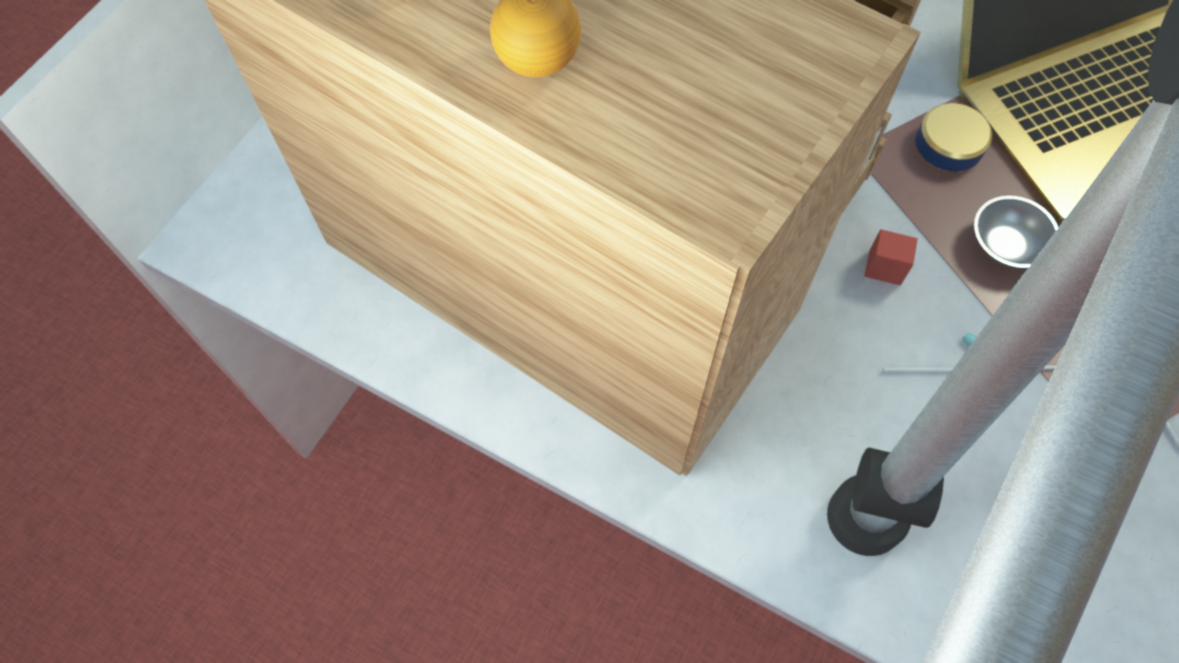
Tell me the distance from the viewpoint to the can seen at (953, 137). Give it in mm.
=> 1130 mm
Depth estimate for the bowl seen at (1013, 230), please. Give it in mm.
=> 1109 mm
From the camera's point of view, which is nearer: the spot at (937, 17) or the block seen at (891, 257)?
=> The block seen at (891, 257)
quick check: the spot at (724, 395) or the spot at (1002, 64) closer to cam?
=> The spot at (724, 395)
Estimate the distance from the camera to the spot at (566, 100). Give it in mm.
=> 647 mm
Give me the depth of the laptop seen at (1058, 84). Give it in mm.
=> 1193 mm
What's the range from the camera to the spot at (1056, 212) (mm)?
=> 1112 mm
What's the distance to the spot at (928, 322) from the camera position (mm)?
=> 1063 mm
